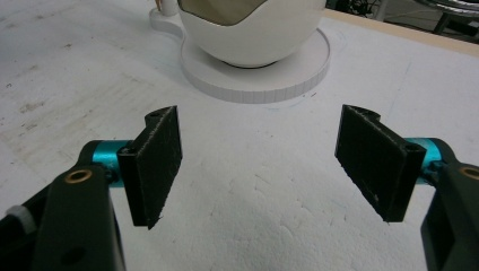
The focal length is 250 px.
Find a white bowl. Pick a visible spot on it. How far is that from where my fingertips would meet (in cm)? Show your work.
Where the fingertips would meet: pixel (258, 149), depth ≈ 11.2 cm
White bowl: pixel (250, 32), depth ≈ 19.1 cm
Forward = object depth − fingertip depth = 19.1 − 11.2 = 7.9 cm
Right of the fingertips ≈ 0.0 cm
Down from the fingertips ≈ -8.7 cm
Straight-line distance = √(forward² + right² + down²) = √(7.9² + 0.0² + (-8.7)²) = 11.8 cm
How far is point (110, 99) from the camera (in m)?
0.243
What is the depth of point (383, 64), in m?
0.266
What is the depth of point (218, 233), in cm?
15.5
